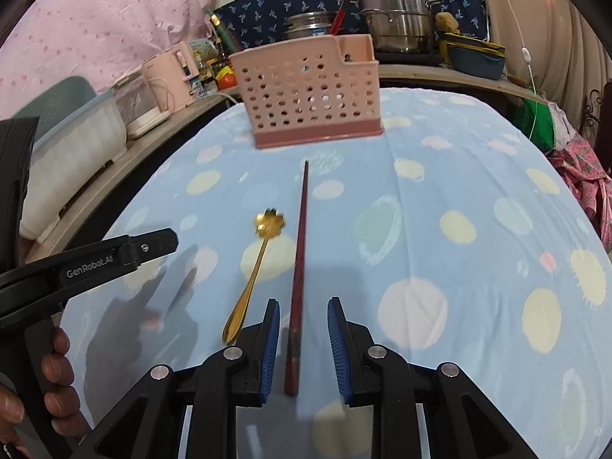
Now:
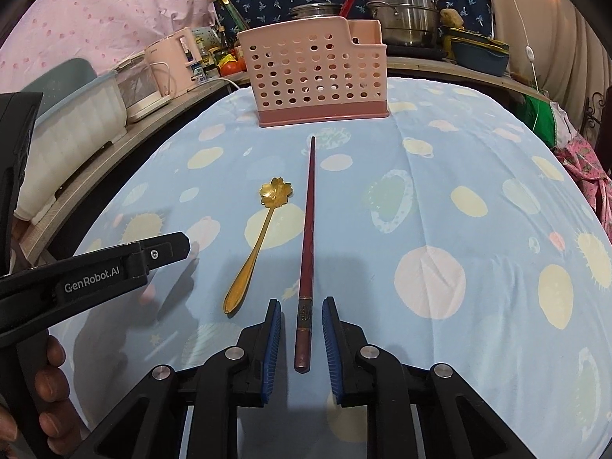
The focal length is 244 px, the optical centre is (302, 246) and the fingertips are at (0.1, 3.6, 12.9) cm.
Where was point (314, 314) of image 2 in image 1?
[302, 344]
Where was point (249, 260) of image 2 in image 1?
[245, 292]
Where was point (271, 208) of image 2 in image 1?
[265, 239]
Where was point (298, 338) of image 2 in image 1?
[288, 367]
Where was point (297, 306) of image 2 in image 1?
[287, 338]
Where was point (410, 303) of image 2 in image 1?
[391, 334]
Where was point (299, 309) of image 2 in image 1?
[289, 342]
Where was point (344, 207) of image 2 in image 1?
[333, 238]
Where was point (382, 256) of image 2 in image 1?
[367, 289]
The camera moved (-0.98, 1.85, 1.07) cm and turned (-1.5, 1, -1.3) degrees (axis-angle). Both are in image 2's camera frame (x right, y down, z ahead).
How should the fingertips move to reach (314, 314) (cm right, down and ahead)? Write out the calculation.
Match in image 1: (302, 344)
Lens distortion: too large to triangulate
Depth ~ 12.8 cm
Right of the camera = (x - centre x) * depth / focal length = (314 - 302) * 12.8 / 244 = 0.6 cm
Down from the camera = (y - centre y) * depth / focal length = (314 - 246) * 12.8 / 244 = 3.6 cm
From the fingertips = (right, down, depth) - fingertips = (0.6, 3.6, 12.8) - (0.1, 3.6, 12.9) = (0.5, 0.0, -0.1) cm
Is that point where the fingertips would close? yes
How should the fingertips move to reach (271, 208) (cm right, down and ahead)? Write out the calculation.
Match in image 1: (265, 239)
Lens distortion: small
With the camera's turn undone = (265, 239) rotated by (1.5, -1, 1.3) degrees = (261, 232)
Parallax in y = 232 - 208 = 24 px
Pixels from centre = 232 - 246 = -14 px
Depth = (focal length * move down - pixels from centre * move ahead) / parallax = (244 * 1.85 - (-14) * 1.07) / 24 = (451.4 - (-14.98)) / 24 = 466.38 / 24 = 19.4 cm
Right of the camera = (x - centre x) * depth / focal length = (271 - 302) * 19.4 / 244 = -2.5 cm
Down from the camera = (y - centre y) * depth / focal length = (208 - 246) * 19.4 / 244 = -3.0 cm
From the fingertips = (right, down, depth) - fingertips = (-2.5, -3.0, 19.4) - (0.1, 3.6, 12.9) = (-2.6, -6.6, 6.5) cm
Is that point where the fingertips would close? no
